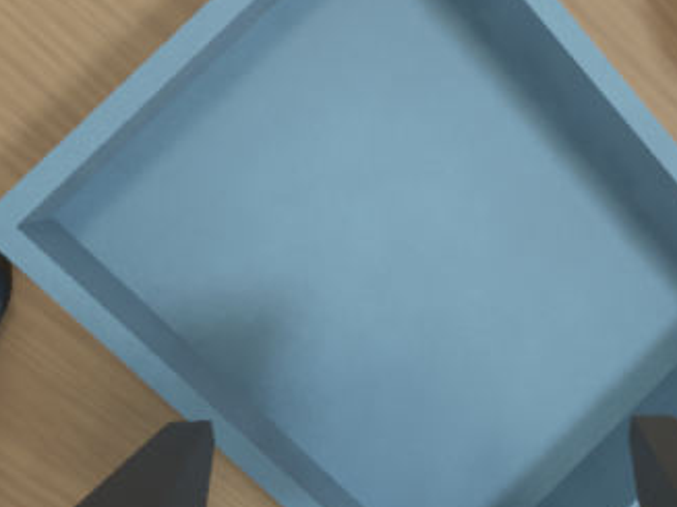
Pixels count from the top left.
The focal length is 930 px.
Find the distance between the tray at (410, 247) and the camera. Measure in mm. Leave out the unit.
200

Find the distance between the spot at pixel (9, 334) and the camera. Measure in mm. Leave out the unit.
197

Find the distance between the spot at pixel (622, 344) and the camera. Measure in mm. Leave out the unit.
206

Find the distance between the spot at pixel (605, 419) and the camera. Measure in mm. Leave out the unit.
207

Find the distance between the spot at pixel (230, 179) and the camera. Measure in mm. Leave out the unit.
195

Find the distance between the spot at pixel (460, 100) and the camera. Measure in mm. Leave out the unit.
197

